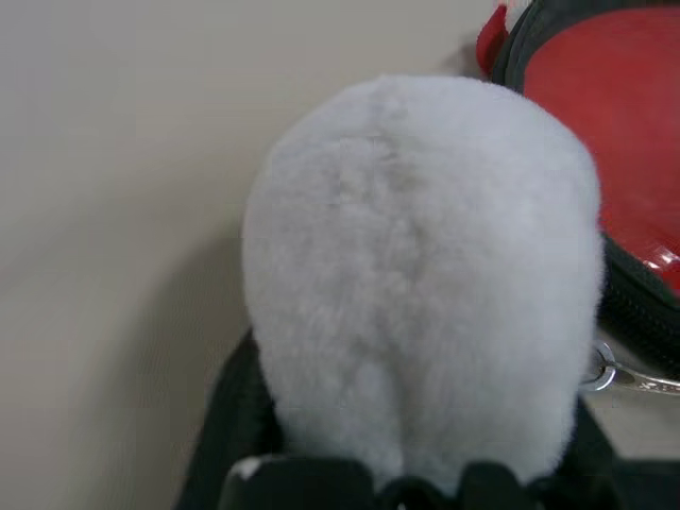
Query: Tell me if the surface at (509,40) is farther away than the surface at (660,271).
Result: Yes.
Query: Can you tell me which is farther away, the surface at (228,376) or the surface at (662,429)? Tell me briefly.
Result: The surface at (662,429) is farther.
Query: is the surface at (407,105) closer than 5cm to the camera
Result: No.
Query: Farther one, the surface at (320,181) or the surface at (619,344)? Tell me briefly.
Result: The surface at (619,344).
